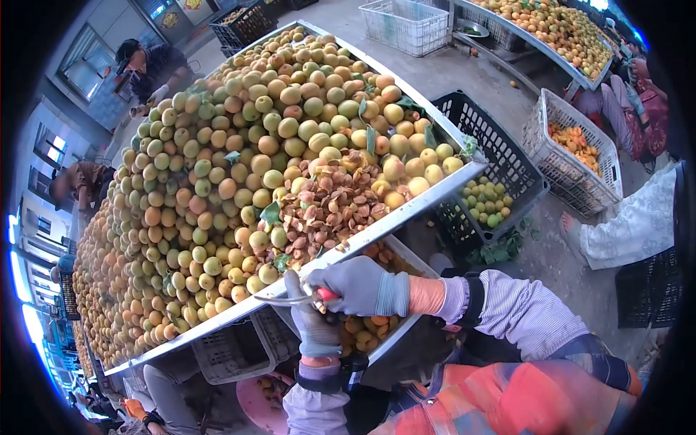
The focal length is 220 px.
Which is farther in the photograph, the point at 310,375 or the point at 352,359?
the point at 352,359

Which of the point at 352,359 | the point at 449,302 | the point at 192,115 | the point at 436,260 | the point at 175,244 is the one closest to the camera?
the point at 449,302

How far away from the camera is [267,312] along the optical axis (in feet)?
2.096

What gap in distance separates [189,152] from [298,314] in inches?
16.08

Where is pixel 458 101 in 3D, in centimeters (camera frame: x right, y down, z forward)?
(39.5, -43.4, 67.9)

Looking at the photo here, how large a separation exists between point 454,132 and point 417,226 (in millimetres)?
477

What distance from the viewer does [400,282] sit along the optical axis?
27.0 cm

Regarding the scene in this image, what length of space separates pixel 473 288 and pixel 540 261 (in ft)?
2.702

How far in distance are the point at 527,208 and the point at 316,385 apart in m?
0.658

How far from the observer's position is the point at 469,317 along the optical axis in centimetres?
23.9

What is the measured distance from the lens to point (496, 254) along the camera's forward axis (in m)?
0.741

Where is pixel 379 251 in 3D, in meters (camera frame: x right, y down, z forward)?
(0.079, 0.096, 0.630)

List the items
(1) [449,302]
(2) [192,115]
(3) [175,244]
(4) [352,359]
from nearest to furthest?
(1) [449,302]
(4) [352,359]
(2) [192,115]
(3) [175,244]

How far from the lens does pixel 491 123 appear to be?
24.04 inches

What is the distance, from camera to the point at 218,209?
444 mm

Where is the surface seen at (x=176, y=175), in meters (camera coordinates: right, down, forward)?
(-0.418, -0.099, 0.403)

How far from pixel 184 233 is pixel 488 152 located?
1.011 meters

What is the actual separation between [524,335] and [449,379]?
0.625 feet

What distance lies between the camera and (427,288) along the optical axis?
260 mm

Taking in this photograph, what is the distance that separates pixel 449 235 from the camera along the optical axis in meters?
0.776

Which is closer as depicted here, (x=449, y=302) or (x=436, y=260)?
(x=449, y=302)

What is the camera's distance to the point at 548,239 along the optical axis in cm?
73.8
